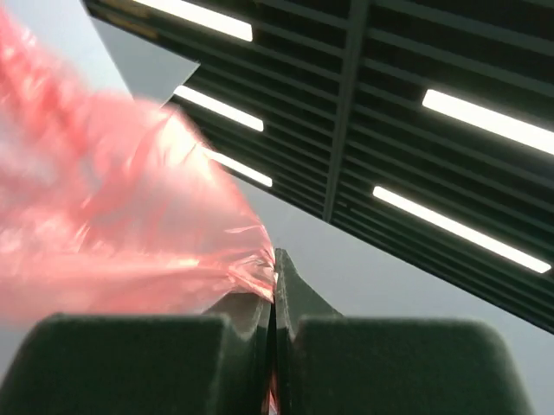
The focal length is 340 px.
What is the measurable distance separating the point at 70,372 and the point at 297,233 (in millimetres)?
690

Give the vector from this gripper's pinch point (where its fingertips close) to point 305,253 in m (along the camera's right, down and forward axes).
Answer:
(0.058, 0.067, 0.540)

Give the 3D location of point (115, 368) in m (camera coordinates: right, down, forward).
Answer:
(-0.015, 0.014, 0.031)

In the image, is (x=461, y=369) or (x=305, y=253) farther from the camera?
(x=305, y=253)

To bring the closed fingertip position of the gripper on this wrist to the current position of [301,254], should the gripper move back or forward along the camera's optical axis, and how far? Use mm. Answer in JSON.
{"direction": "forward", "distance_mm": 539}

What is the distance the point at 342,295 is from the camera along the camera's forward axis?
0.637m

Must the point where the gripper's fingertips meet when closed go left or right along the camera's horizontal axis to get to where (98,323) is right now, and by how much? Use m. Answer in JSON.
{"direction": "left", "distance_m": 0.016}

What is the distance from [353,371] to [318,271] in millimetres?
650

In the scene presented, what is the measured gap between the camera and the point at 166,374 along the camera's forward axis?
0.099 feet

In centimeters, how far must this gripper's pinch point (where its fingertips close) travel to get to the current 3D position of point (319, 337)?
11.7

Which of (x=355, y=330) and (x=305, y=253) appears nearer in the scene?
(x=355, y=330)

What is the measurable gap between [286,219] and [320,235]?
0.082 metres

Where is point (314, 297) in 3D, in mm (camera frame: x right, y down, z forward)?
(10, 23, 90)

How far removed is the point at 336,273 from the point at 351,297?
0.180ft

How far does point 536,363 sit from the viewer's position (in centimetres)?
54.7

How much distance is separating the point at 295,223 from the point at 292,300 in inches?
25.39

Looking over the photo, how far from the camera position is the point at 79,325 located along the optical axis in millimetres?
33

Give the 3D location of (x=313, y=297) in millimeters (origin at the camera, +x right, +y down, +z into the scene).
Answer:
(10, 23, 90)

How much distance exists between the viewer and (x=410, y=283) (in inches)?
25.11

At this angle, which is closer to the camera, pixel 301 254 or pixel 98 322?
pixel 98 322

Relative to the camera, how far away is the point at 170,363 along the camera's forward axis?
0.031 metres

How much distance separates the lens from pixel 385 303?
24.46 inches

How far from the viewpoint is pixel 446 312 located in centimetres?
60.0

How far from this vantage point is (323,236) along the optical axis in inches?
27.90
